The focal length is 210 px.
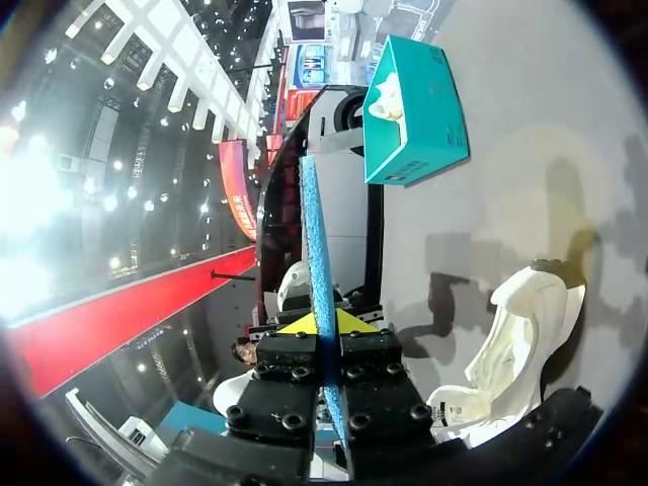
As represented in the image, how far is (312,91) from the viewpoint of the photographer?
6.33 m

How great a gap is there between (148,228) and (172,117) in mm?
3127

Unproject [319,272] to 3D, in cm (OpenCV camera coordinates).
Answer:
(-0.4, 1.8, 9.8)

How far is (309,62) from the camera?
18.565ft

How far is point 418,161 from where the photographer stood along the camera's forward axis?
404 millimetres

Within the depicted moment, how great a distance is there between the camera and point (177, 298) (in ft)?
15.63

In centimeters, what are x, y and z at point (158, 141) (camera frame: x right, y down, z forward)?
(-452.0, -245.1, 398.1)

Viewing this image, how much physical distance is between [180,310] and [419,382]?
6.73m

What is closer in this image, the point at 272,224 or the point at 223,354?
the point at 272,224

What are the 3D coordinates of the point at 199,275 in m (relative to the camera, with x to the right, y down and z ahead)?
(-3.942, 1.306, 5.667)

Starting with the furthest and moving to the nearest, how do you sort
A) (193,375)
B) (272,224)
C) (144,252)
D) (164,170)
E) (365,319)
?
(193,375), (164,170), (144,252), (272,224), (365,319)

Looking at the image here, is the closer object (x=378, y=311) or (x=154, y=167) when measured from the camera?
(x=378, y=311)

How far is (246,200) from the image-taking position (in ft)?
21.68

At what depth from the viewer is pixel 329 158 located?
8.502ft

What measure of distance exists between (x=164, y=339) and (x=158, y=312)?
38.17 inches

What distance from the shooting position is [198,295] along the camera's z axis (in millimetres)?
5560

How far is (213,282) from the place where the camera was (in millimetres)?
6167

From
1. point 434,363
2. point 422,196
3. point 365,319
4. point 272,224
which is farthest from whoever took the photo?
point 272,224

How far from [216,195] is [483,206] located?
24.207 feet

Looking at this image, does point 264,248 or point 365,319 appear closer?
point 365,319

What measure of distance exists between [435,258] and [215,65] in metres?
8.08

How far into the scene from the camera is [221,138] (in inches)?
239.32

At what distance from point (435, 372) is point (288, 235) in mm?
2478
